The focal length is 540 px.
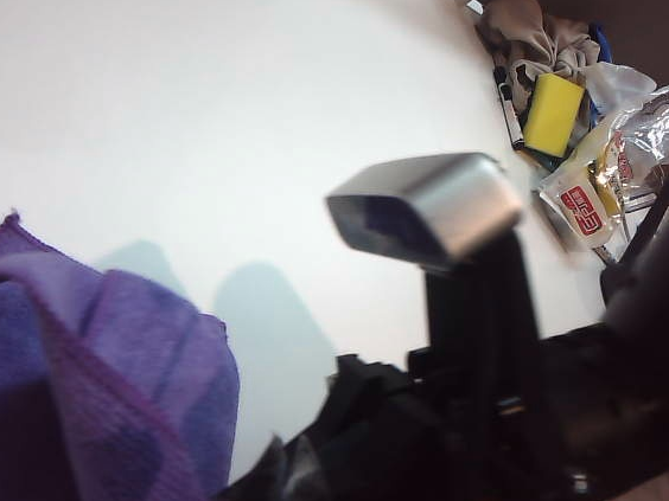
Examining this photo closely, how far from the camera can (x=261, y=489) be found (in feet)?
0.273

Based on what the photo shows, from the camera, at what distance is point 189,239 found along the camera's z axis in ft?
1.071

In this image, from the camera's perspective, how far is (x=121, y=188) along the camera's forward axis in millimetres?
306

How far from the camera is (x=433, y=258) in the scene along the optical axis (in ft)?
0.493

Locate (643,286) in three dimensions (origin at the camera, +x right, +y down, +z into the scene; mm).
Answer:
(108, 12, 188)

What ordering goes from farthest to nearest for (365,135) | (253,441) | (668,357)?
(365,135) → (253,441) → (668,357)

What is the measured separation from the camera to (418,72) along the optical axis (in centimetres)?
63.5

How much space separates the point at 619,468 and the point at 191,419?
18.7 centimetres

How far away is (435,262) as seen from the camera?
0.151 meters

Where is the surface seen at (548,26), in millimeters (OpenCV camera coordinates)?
(335, -351, 840)

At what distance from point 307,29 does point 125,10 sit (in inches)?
7.52

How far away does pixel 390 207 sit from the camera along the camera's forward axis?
0.154m

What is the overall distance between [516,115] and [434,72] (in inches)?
7.44

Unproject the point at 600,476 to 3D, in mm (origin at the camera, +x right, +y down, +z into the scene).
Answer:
(78, 66, 158)

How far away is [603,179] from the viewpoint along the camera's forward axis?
718 mm

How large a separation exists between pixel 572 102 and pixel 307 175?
524mm

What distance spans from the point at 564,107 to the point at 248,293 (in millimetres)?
617

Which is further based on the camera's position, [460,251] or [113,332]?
[113,332]

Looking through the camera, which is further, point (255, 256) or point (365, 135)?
point (365, 135)

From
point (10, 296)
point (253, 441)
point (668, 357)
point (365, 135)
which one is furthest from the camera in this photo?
point (365, 135)

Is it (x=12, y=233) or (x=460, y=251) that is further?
(x=12, y=233)

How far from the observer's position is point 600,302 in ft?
2.620

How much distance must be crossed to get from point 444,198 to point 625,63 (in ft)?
3.567
